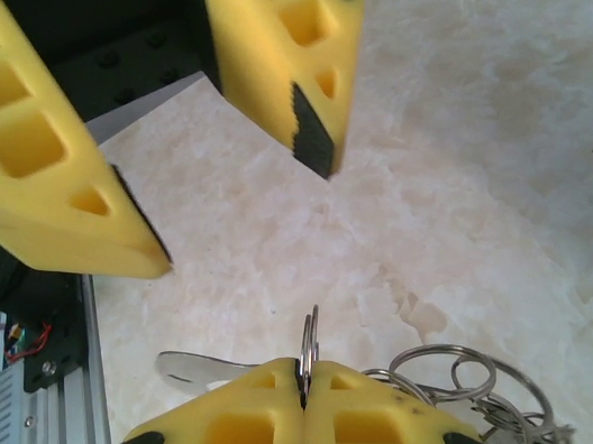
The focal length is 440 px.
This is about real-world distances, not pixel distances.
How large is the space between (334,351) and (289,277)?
3.34 inches

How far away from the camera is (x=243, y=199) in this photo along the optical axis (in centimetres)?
48.7

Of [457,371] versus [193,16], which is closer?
[193,16]

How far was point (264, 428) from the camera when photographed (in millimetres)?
71

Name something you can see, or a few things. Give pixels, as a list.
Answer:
- small split ring (309, 339)

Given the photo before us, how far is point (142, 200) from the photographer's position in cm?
55.8

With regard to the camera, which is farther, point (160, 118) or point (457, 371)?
point (160, 118)

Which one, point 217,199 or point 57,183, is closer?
point 57,183

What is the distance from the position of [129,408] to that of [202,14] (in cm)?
36.9

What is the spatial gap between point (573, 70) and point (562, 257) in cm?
20.5

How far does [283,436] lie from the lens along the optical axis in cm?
6.3

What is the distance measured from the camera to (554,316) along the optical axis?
297 mm

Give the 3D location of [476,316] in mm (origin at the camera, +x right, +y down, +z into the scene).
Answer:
(131, 69, 318)

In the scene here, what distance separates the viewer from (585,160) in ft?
1.155

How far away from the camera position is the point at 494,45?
0.469 meters

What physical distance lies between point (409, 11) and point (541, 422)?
1.633 ft

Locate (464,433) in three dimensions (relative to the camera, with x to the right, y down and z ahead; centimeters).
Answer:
(2.4, 3.0, 6.3)

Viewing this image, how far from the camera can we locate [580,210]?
33.1 centimetres
